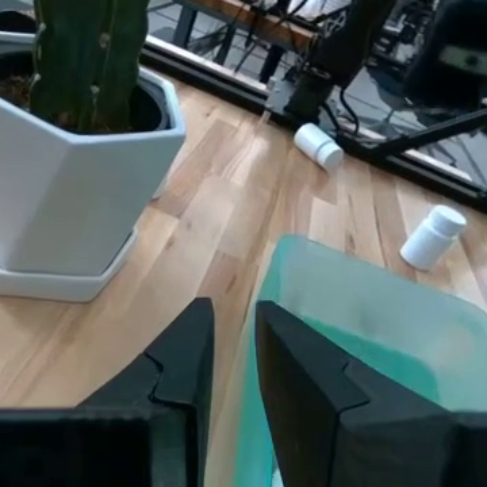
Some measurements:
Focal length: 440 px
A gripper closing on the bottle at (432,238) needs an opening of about 3.8 centimetres.
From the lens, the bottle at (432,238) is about 48.0 centimetres away.
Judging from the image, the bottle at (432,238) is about 7.6 centimetres long.
